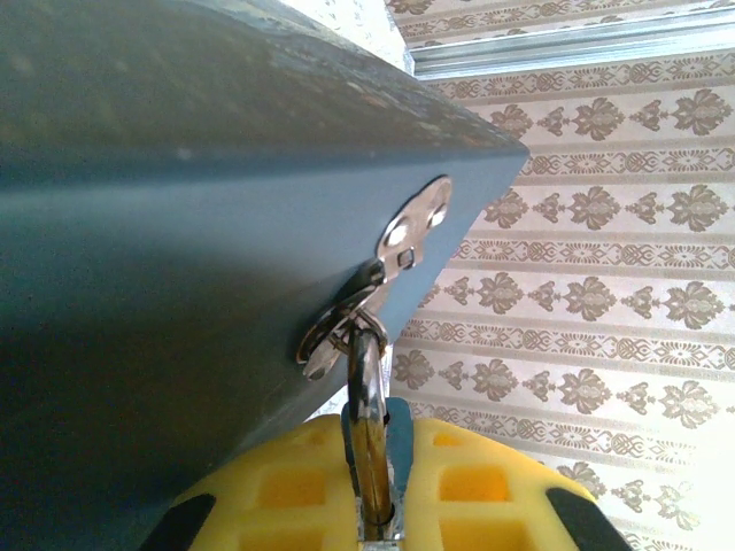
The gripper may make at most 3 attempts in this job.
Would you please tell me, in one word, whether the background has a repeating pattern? Yes
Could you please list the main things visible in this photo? Blue-grey box-like object, metal clasp, metal hook, yellow gripper fingers, patterned wallpaper
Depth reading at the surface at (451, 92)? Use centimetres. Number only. 78.2
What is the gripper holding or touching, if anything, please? A shiny metal hook or rod
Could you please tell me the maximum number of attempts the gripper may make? 3 attempts
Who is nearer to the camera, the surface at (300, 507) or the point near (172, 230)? point near (172, 230)
